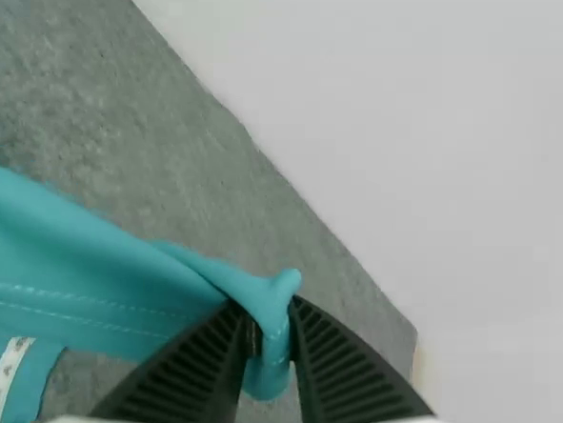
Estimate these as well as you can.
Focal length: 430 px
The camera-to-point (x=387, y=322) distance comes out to 56.1 cm.
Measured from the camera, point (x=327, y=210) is 50.9 cm away.
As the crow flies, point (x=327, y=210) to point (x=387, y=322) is 17.9 cm.
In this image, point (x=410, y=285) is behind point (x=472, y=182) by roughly 12.4 cm.
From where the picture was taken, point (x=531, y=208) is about 42.8 cm away.
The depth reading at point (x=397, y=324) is 57.8 cm.
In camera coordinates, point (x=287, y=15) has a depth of 38.9 cm.
